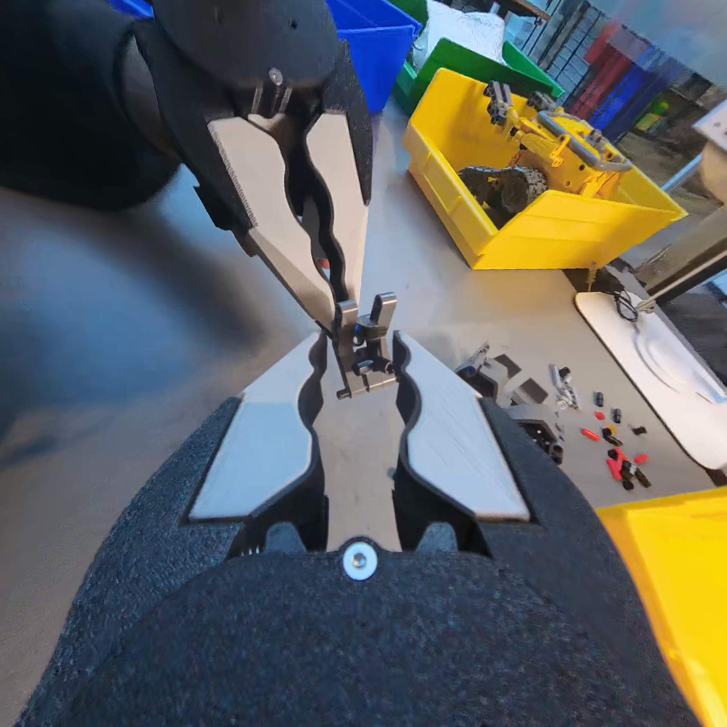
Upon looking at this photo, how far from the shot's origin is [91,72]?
0.586ft

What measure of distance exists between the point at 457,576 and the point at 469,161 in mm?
520

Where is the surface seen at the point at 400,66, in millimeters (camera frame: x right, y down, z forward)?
(52, -420, 432)

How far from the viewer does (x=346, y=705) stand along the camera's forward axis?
0.124 feet

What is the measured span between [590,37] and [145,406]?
5.800m

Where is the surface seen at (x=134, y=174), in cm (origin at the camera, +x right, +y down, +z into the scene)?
(-17.6, -14.6, 23.5)

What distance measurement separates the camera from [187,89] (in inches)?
4.55

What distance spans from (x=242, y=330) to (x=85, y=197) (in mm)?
144

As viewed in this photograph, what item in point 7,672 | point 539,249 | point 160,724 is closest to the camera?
point 160,724

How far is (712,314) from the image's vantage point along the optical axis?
243.8 cm

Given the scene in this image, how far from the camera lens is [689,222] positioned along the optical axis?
3.386m

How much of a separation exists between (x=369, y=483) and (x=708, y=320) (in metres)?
3.435

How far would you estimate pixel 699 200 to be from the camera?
375.6 cm

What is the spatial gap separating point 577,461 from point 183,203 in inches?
15.29

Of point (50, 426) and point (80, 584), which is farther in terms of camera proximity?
point (50, 426)

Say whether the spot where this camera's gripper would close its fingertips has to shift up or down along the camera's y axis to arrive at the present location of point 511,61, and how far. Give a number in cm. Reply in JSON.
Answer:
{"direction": "up", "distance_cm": 58.7}

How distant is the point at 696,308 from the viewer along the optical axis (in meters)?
2.399

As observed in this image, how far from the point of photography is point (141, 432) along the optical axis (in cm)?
16.0

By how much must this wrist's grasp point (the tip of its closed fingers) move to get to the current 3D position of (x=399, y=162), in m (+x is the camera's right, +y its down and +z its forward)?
(0.049, -0.260, 0.264)

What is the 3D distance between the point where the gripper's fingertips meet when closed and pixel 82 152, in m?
0.249

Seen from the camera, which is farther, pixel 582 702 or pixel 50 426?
pixel 50 426

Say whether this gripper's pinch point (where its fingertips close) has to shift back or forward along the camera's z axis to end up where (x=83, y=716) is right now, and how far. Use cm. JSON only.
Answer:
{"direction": "back", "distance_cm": 11.6}

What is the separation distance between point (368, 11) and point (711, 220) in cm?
248.1

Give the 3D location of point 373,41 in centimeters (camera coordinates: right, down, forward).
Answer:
(1.1, -35.4, 33.6)

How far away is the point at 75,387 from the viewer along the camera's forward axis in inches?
6.31

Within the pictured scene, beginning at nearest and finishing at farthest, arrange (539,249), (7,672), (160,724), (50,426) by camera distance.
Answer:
(160,724) < (7,672) < (50,426) < (539,249)
